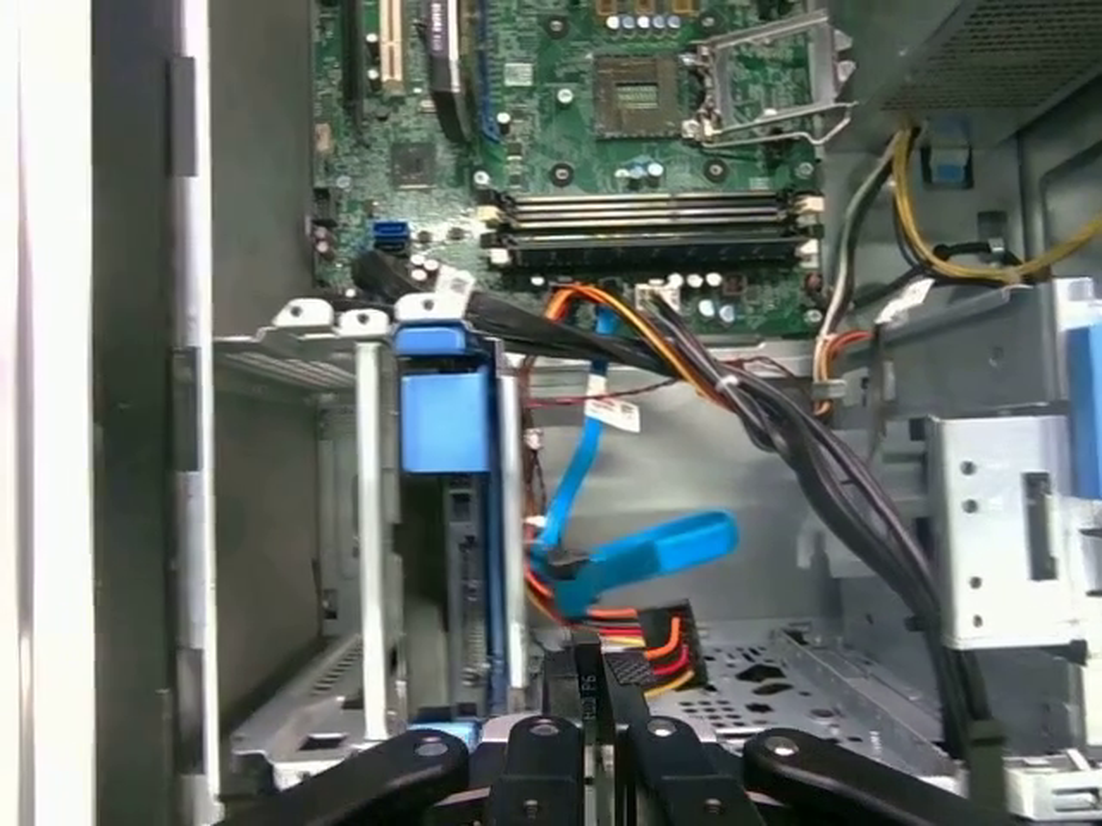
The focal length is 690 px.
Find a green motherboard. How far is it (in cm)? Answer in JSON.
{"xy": [534, 162], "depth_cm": 33.0}
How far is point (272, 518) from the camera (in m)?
0.269
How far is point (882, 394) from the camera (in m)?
0.259
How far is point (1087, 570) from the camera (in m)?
0.180
